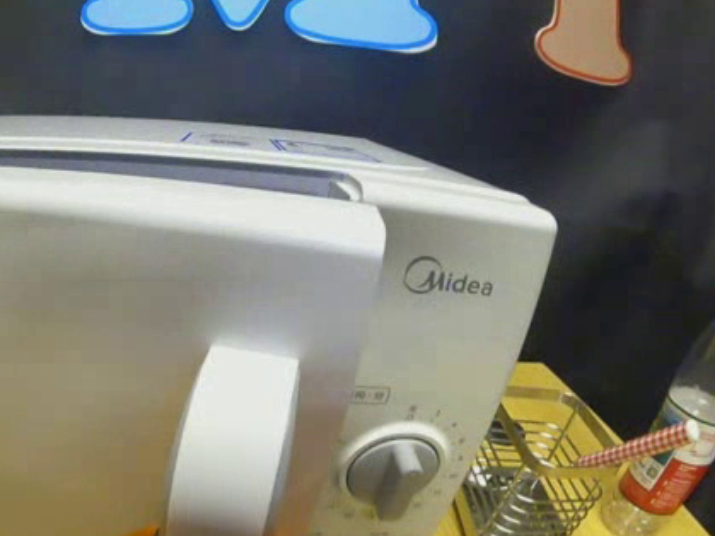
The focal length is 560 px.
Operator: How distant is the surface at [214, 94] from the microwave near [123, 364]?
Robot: ~44 centimeters
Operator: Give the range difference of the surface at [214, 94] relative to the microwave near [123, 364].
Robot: It's 38 centimeters deeper.
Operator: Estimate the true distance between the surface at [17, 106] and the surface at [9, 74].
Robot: That's roughly 4 centimeters.
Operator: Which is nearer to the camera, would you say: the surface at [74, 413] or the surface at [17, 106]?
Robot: The surface at [74, 413], it seems.
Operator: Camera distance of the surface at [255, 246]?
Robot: Approximately 11 centimeters.
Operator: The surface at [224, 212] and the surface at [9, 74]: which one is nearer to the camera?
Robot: I'd say the surface at [224, 212].
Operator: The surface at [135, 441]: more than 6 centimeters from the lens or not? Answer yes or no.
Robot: Yes.
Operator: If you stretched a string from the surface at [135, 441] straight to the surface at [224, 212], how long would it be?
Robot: Straight line: 7 centimeters.
